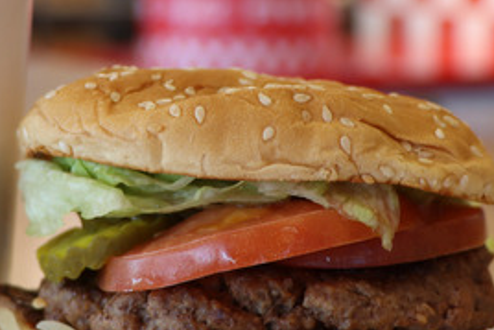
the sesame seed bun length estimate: 10.6 centimetres
